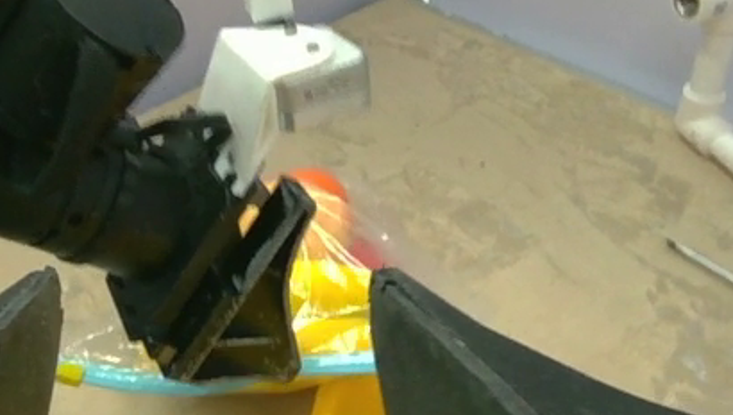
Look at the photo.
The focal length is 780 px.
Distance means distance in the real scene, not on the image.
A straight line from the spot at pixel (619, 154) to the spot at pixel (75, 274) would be 488 mm long.
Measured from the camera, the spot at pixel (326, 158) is 741 mm away.
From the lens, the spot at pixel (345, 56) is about 314 mm away.
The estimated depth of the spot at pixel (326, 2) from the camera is 951 mm.
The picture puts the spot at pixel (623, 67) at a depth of 824 mm.
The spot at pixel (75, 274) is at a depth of 628 mm.
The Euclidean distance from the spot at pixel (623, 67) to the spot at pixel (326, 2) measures 346 mm.
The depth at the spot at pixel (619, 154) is 738 mm.
